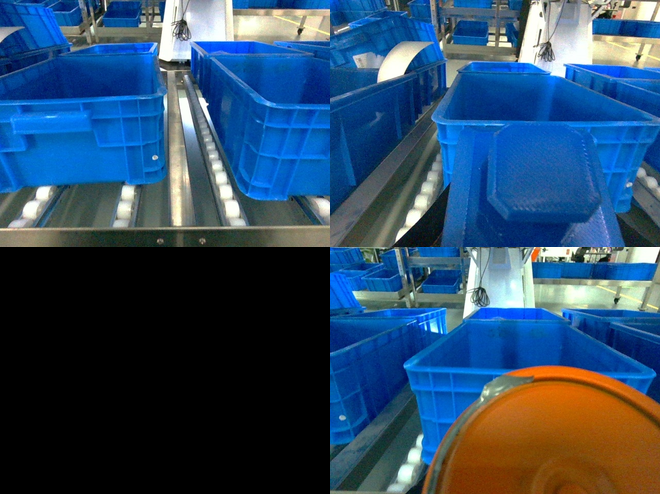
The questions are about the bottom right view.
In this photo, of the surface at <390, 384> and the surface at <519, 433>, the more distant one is the surface at <390, 384>.
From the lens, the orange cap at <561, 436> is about 0.162 m away.
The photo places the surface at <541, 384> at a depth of 0.169 m.
